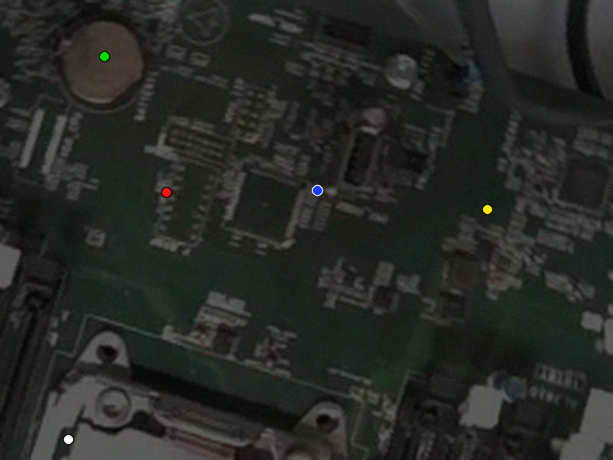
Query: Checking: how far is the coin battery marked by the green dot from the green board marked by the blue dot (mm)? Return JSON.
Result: {"estimate_mm": 61}
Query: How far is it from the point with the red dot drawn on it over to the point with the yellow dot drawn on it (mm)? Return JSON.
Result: {"estimate_mm": 79}
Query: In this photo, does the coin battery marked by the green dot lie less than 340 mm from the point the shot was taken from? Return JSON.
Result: {"estimate": true}
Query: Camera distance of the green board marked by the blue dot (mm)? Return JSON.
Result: {"estimate_mm": 240}
